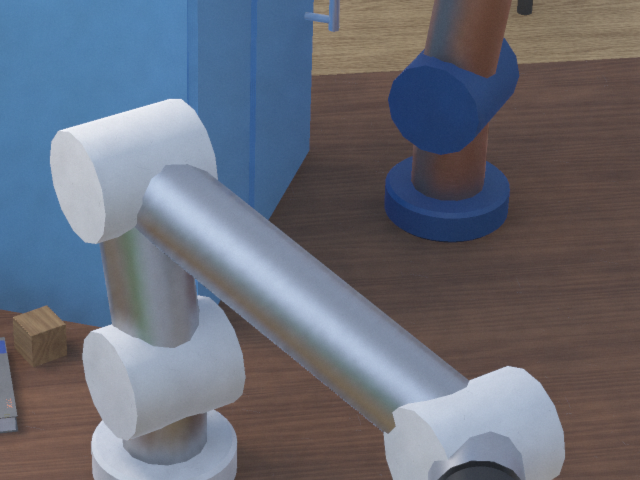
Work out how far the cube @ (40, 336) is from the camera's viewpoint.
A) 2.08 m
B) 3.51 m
A)
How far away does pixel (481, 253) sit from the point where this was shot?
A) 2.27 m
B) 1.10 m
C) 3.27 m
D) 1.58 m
A)
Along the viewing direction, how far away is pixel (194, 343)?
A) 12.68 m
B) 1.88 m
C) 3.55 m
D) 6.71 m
B)
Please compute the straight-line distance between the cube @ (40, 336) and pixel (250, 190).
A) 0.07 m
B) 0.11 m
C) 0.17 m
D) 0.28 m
D)
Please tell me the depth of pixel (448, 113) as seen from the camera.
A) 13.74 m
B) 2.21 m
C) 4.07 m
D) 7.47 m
B)
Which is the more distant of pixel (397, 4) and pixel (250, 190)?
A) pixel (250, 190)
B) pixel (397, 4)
B)
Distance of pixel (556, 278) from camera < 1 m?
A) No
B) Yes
A)
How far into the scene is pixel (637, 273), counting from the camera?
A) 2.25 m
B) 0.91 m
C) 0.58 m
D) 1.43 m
A)
